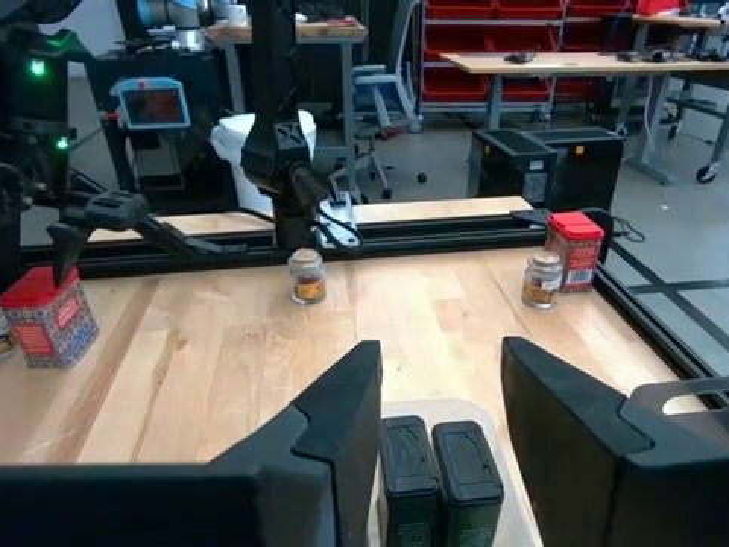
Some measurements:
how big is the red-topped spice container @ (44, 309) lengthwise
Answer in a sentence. The physical length of the red-topped spice container @ (44, 309) comes to roughly 3.9 inches.
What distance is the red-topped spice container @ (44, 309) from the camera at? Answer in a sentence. Looking through the camera, the red-topped spice container @ (44, 309) is about 17.4 inches away.
